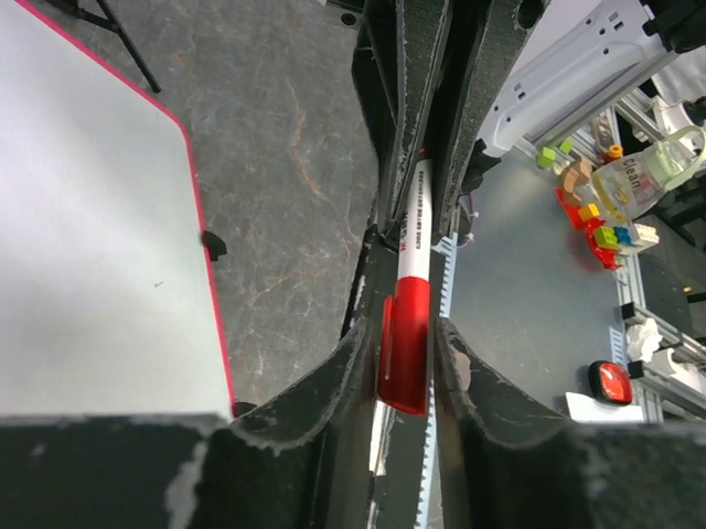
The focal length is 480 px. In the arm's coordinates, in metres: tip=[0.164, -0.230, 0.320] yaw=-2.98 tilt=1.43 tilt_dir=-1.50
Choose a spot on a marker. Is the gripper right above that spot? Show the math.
Marker: at (406, 319)
Where the gripper would land: (402, 325)
Gap right in the image ≈ -0.002 m
Gap up in the image ≈ -0.001 m
Image right, in the arm's axes = (cos(yaw), sin(yaw)) = (cos(-2.98), sin(-2.98)) = (-0.987, -0.161)
Image up, in the arm's axes = (-sin(yaw), cos(yaw)) = (0.161, -0.987)
Move = gap right × image right + gap up × image up = -0.002 × (-0.987, -0.161) + (-0.001) × (0.161, -0.987) = (0.002, 0.001) m
New position = tip + move = (0.164, -0.230) + (0.002, 0.001) = (0.166, -0.229) m
Length of the move = √(0.002² + 0.001²) = 0.002 m
Lined up (within 0.02 m)? 0.002 < 0.02, so yes
